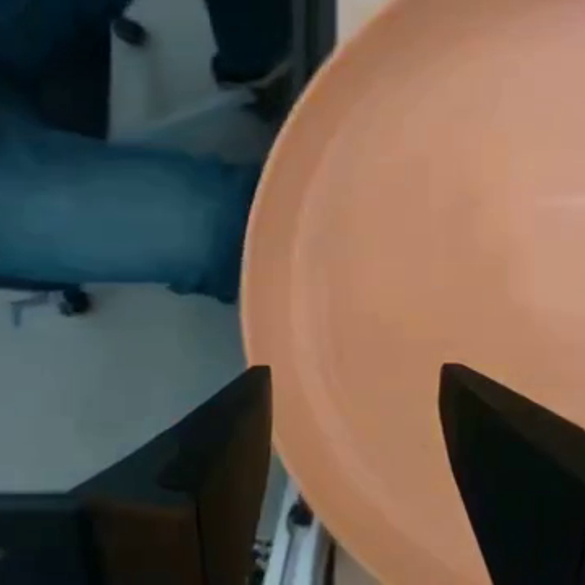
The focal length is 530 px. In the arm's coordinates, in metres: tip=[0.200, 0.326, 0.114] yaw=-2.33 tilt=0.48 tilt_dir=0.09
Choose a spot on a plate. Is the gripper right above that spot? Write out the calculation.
Plate: at (537, 213)
Spot straight below the gripper: (428, 328)
Gap right in the picture ≈ 0.040 m
Gap up in the picture ≈ 0.045 m
Picture right, in the arm's axes = (cos(yaw), sin(yaw)) = (cos(-2.33), sin(-2.33)) = (-0.688, -0.725)
Picture up, in the arm's axes = (-sin(yaw), cos(yaw)) = (0.725, -0.688)
Move = gap right × picture right + gap up × picture up = 0.040 × (-0.688, -0.725) + 0.045 × (0.725, -0.688) = (0.005, -0.060) m
Goal = tip + move = (0.200, 0.326) + (0.005, -0.060) = (0.205, 0.266) m
Length of the move = √(0.005² + (-0.060)²) = 0.060 m
Lined up (within 0.02 m)? 0.060 ≥ 0.02, so no
